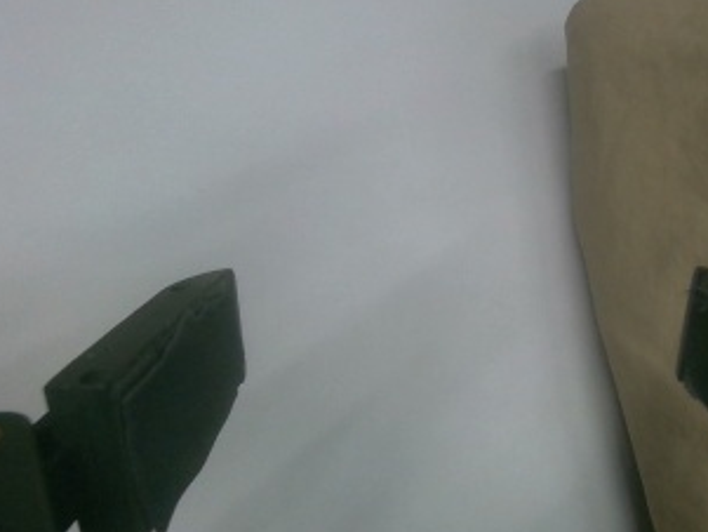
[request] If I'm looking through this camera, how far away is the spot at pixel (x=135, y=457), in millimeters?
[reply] 66 mm
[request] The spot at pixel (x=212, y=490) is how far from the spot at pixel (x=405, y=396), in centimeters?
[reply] 6.4 cm
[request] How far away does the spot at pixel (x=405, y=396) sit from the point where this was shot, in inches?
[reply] 6.7 in
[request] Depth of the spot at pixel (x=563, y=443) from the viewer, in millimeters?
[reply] 163 mm
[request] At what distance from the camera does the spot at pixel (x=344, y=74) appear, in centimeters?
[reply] 25.6 cm
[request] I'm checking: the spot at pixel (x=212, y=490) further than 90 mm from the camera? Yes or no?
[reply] yes
